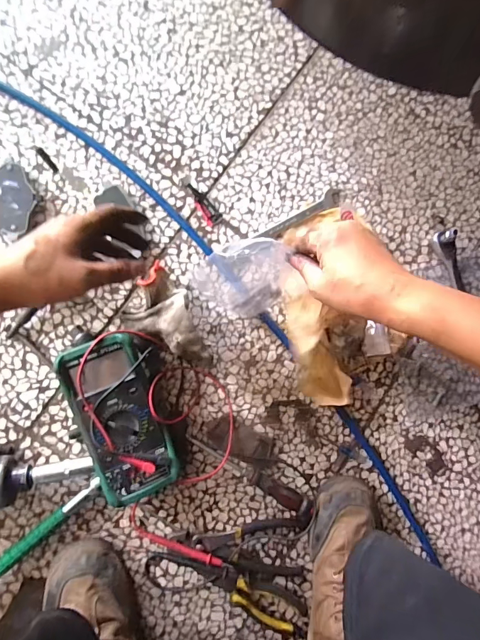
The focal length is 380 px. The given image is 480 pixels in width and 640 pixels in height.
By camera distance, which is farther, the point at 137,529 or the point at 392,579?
the point at 137,529

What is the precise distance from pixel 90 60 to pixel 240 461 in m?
0.612

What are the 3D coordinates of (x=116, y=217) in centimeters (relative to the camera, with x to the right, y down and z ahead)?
(-11.6, -9.7, 36.3)

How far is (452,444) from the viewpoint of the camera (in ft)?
1.975

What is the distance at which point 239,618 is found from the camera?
0.536m

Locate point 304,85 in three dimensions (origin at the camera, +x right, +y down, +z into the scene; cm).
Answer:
(10.0, -36.5, 59.9)

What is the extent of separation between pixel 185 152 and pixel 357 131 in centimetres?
27.5

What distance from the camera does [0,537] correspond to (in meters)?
0.500

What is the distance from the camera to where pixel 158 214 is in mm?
552

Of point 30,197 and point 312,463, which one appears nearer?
point 30,197

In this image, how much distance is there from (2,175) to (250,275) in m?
0.357

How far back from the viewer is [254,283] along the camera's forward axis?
1.873ft

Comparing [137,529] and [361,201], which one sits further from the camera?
[361,201]

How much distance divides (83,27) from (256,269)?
1.398 feet

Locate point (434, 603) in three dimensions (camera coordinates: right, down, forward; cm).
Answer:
(16.6, 24.2, 32.8)

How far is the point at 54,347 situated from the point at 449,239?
0.591m

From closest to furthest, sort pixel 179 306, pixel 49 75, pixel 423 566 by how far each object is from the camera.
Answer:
pixel 423 566 → pixel 179 306 → pixel 49 75

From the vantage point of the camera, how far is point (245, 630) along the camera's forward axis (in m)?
0.538

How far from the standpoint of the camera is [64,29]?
0.549 metres

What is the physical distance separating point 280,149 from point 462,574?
27.97 inches

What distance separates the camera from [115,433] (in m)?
0.465

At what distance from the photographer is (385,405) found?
588mm

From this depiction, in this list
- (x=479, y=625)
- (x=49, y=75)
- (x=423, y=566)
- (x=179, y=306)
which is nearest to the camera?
(x=479, y=625)
